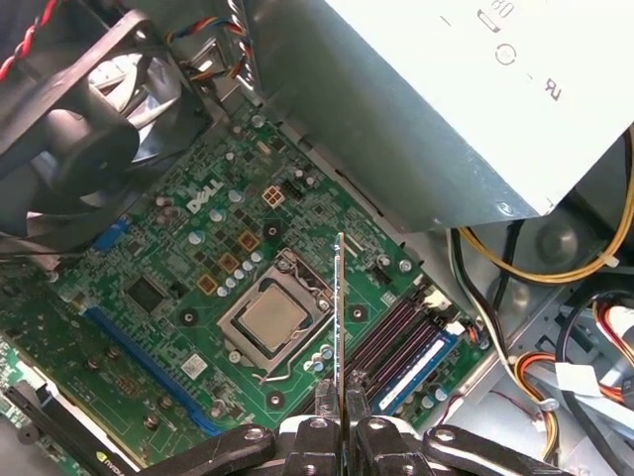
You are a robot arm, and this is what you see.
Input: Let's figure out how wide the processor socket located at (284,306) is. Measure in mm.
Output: 47 millimetres
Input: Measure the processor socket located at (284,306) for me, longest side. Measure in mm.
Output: 67 millimetres
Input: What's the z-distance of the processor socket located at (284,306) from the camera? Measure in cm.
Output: 24.5 centimetres
